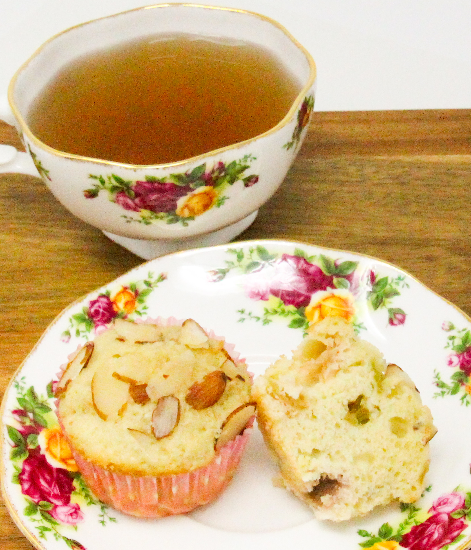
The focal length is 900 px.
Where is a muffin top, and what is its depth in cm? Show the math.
Pixel: (153, 398)
Endpoints: (59, 406), (249, 391)
Size in pixels = √((249 - 59)² + (406 - 391)²) = 191 px
True size ≈ 6.0 cm
Distance = focal length × true size / size in pixels = 900 × 6.0 / 191 = 28.3 cm
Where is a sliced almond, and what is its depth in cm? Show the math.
Pixel: (108, 394)
Endpoints: (104, 368), (111, 417)
Size in pixels = √((111 - 104)² + (417 - 368)²) = 49 px
True size ≈ 1.6 cm
Distance = focal length × true size / size in pixels = 900 × 1.6 / 49 = 29.4 cm
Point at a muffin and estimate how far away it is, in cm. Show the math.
Pixel: (343, 424)
Endpoints: (300, 345), (388, 502)
Size in pixels = √((388 - 300)² + (502 - 345)²) = 180 px
True size ≈ 5.6 cm
Distance = focal length × true size / size in pixels = 900 × 5.6 / 180 = 28.0 cm
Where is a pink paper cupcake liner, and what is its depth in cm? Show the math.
Pixel: (165, 485)
Endpoints: (109, 505), (254, 417)
Size in pixels = √((254 - 109)² + (505 - 417)²) = 170 px
True size ≈ 5.3 cm
Distance = focal length × true size / size in pixels = 900 × 5.3 / 170 = 28.1 cm
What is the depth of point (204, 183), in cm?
32.8
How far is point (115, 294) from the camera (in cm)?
34.9
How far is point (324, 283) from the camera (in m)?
0.354
